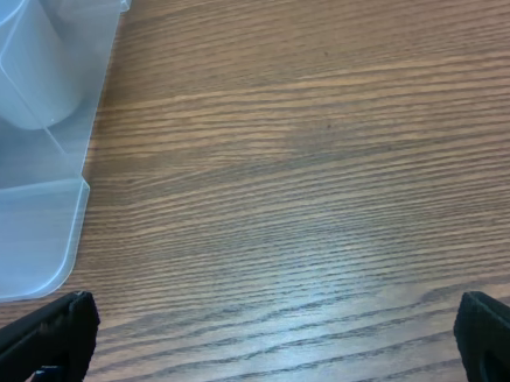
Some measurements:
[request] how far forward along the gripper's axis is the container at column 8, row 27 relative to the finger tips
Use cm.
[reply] approx. 13.8 cm
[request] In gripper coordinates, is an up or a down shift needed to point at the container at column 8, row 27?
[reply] up
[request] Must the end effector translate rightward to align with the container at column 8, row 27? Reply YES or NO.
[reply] NO
